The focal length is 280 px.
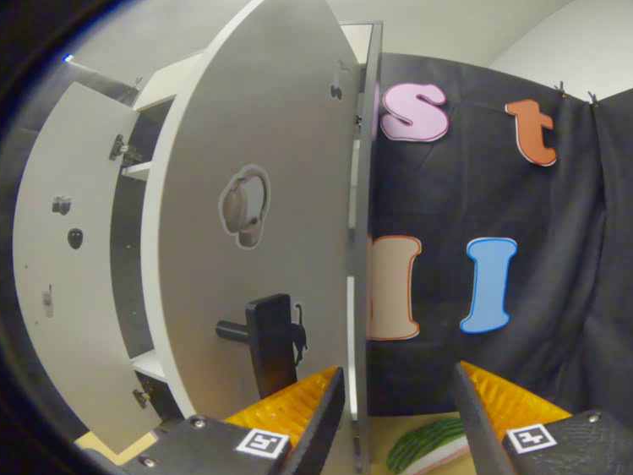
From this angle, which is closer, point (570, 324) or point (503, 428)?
point (503, 428)

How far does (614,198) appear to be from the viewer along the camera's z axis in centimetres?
45.7

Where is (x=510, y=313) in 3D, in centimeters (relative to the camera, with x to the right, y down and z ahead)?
(53.5, 24.4, 59.1)

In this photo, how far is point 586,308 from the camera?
1.666ft

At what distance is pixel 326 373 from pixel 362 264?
0.665ft

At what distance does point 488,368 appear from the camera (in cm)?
59.6

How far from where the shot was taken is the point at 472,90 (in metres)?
0.633

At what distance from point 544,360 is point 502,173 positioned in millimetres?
705

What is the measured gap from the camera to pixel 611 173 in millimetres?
467

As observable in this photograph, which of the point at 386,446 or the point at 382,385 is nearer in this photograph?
the point at 386,446

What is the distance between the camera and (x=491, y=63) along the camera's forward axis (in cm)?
150.4

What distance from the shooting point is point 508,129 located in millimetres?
605

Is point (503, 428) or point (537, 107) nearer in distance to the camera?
point (503, 428)

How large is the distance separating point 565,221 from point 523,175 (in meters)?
0.219

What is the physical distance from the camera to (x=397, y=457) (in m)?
0.392

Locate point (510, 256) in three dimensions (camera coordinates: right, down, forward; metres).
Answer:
(0.525, 0.053, 0.598)

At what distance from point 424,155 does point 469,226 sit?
25.0cm
